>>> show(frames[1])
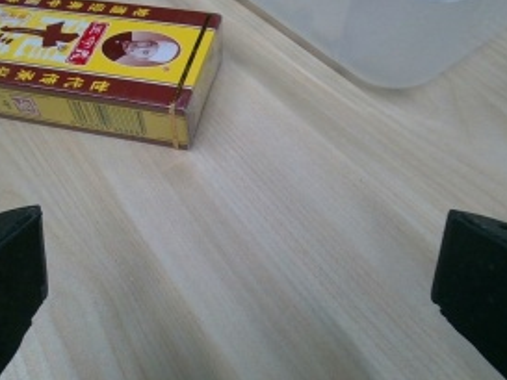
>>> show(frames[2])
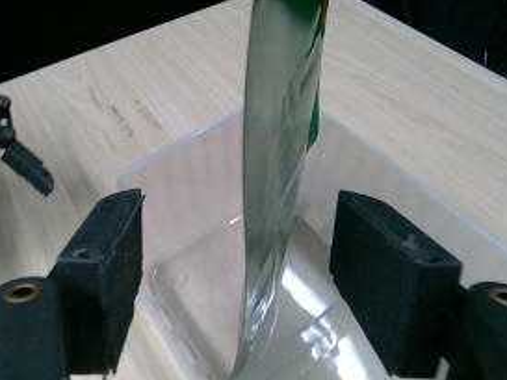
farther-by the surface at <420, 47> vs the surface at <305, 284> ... 17.9 centimetres.
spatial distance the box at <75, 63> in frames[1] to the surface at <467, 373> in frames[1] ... 17.0 centimetres.
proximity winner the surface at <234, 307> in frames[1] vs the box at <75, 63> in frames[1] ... The surface at <234, 307> in frames[1].
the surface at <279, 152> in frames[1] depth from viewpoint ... 16.4 centimetres.
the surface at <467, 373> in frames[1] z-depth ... 12.5 centimetres.
